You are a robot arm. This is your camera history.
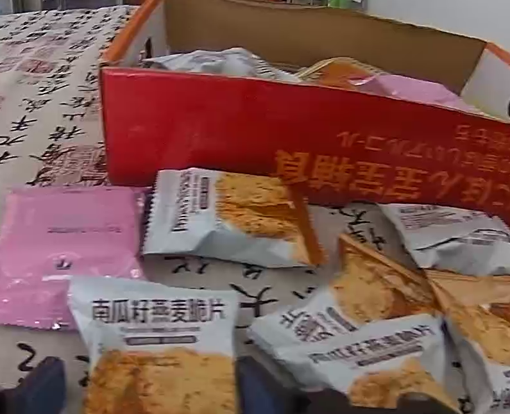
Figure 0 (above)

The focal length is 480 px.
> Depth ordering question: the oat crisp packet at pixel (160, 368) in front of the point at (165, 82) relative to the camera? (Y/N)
Y.
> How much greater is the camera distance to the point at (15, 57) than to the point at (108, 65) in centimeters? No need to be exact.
20 cm.
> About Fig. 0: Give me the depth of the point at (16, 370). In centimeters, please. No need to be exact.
15 cm.
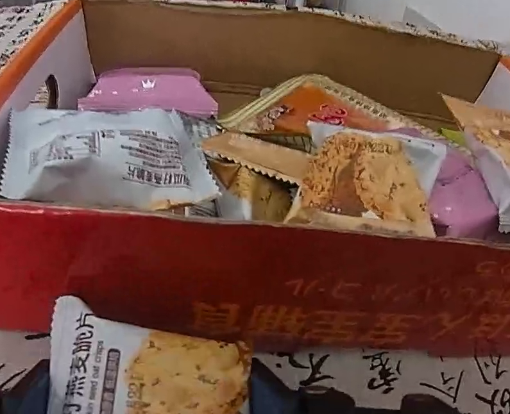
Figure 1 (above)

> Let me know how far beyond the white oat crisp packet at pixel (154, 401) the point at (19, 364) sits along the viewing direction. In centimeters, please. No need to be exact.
3 cm.
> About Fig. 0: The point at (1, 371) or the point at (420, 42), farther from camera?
The point at (420, 42).
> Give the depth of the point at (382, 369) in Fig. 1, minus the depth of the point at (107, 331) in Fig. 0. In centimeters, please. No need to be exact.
4 cm.
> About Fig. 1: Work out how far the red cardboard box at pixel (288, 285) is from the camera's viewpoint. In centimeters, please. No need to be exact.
15 cm.
